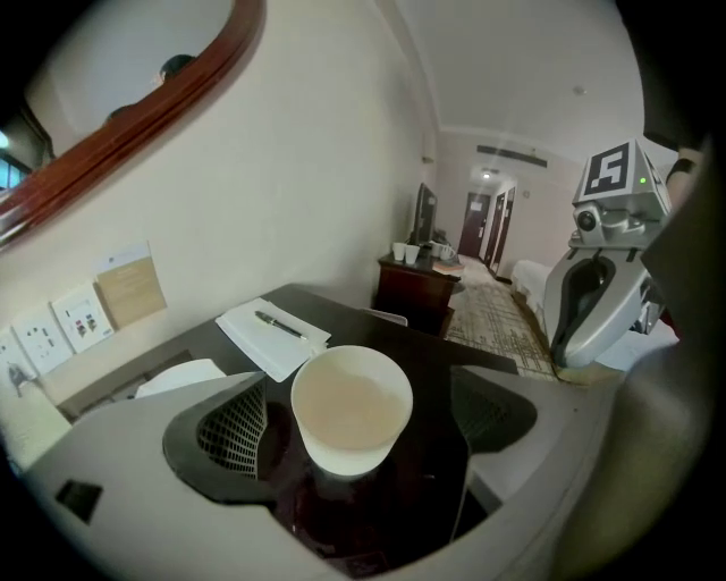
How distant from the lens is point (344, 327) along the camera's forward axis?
31.0 centimetres

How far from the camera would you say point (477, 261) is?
151.95 inches

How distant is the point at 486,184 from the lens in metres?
2.759

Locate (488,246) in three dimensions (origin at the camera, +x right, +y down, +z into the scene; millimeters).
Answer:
(3098, -978, 3486)

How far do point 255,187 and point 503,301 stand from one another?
317.2 centimetres

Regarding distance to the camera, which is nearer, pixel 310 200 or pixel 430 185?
pixel 310 200

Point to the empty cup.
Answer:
(352,407)

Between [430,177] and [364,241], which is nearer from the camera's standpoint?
[364,241]

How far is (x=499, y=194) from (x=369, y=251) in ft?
12.942

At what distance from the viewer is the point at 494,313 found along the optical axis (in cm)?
188.2

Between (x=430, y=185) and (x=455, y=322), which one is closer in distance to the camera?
(x=455, y=322)

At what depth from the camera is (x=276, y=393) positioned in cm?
17.8

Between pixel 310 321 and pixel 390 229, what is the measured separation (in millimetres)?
1001

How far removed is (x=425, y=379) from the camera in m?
0.214

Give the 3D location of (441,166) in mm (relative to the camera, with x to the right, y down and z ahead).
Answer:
(1610, -2361, 2734)

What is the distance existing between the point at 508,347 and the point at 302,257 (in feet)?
6.434

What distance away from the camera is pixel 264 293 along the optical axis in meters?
0.405

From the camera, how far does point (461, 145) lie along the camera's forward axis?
2476mm
